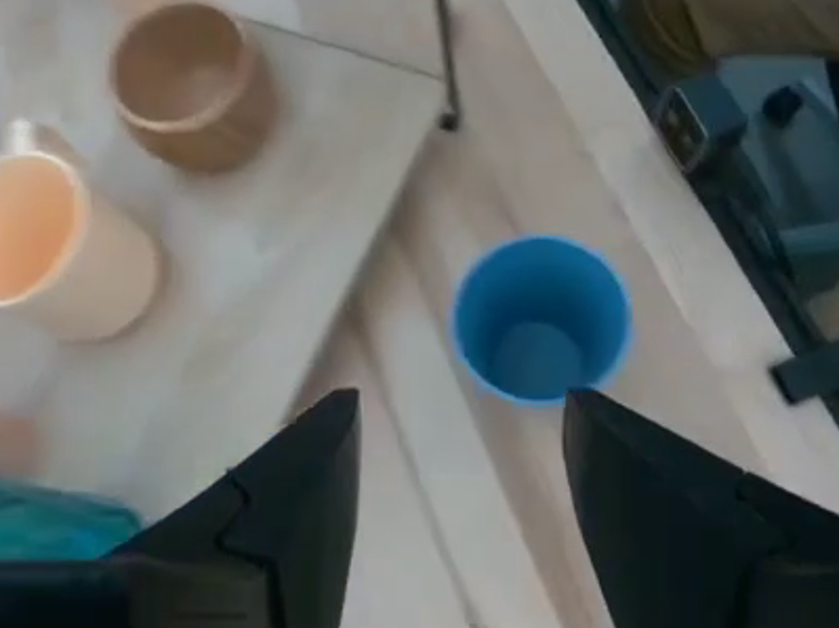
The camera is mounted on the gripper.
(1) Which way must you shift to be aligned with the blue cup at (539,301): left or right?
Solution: Pretty sure it's right.
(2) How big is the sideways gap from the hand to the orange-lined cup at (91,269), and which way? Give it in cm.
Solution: Looks like 17.0 centimeters left.
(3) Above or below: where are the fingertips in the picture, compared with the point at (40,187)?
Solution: In the picture, the fingertips are below the point at (40,187).
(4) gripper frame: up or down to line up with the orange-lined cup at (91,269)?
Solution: You'd move down.
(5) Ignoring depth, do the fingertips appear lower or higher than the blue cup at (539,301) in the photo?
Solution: The fingertips are lower in the photo.
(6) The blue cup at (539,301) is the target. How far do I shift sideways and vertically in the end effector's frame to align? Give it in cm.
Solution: Shift 6.6 centimeters right and 7.5 centimeters down.
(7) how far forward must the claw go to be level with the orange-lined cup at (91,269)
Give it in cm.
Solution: Approximately 23.5 centimeters.
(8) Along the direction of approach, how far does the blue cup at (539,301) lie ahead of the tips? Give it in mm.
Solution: The blue cup at (539,301) is 268 millimeters ahead.
